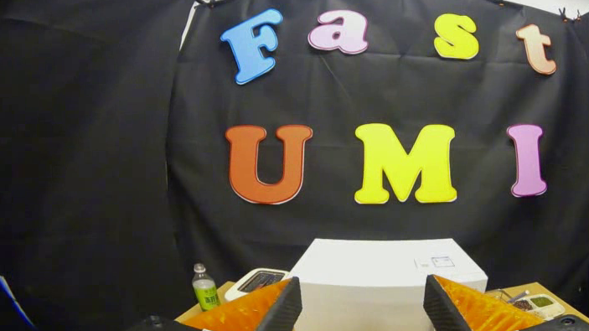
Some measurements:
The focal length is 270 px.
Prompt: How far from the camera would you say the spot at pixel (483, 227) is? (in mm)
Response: 690 millimeters.

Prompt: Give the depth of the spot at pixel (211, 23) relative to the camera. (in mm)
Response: 985 millimeters.

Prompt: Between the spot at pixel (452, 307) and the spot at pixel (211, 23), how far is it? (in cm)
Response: 126.4 centimeters.

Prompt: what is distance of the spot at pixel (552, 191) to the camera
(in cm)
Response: 61.5 centimeters.

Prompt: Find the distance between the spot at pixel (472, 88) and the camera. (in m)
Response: 0.737 meters.

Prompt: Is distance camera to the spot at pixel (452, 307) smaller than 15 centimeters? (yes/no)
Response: Yes.

